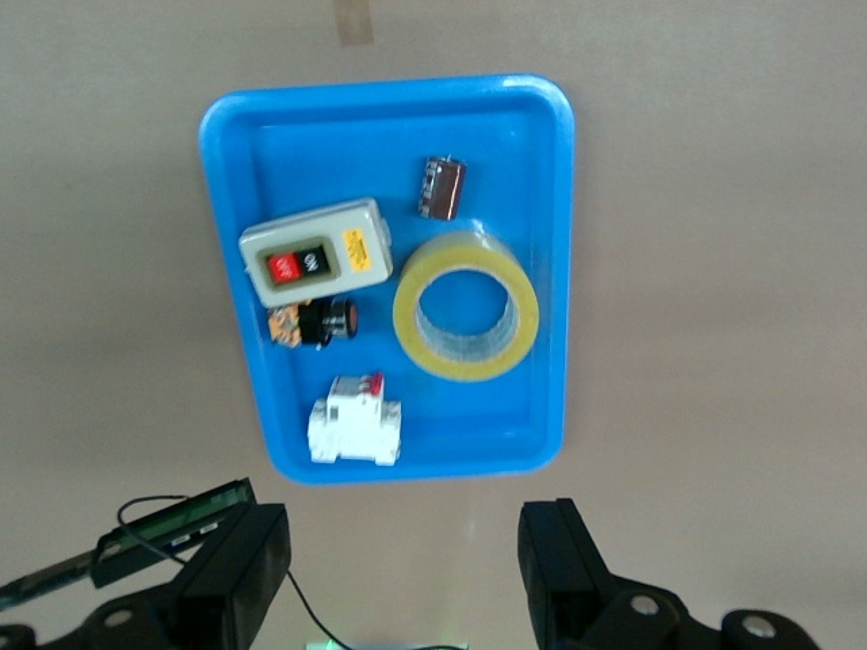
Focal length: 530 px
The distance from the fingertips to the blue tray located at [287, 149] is 31.3 cm.
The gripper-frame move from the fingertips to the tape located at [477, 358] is 4.1 cm right, 1.9 cm up and 25.4 cm forward.
